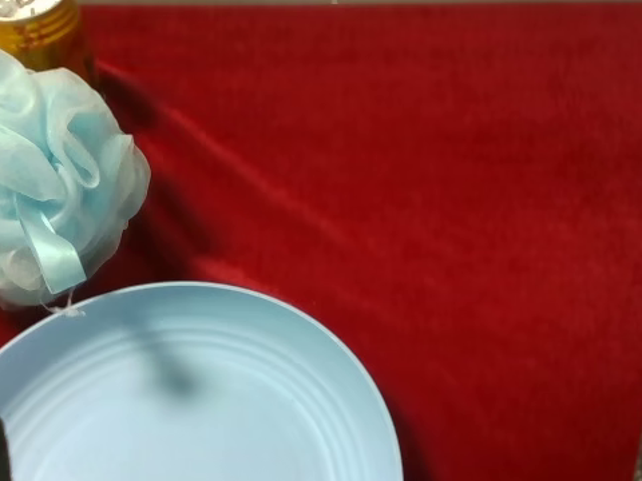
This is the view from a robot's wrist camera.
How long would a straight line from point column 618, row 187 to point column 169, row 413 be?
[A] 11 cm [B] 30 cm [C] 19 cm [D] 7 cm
[B]

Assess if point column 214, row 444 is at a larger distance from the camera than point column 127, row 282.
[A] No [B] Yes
[A]

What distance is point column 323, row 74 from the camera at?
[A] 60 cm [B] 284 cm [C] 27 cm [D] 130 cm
[A]

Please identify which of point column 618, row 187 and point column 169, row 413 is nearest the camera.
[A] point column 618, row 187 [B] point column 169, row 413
[B]

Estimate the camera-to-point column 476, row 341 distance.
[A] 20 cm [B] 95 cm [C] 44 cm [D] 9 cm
[C]

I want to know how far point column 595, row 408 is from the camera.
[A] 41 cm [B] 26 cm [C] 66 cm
[A]

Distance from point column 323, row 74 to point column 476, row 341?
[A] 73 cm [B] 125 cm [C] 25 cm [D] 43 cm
[C]

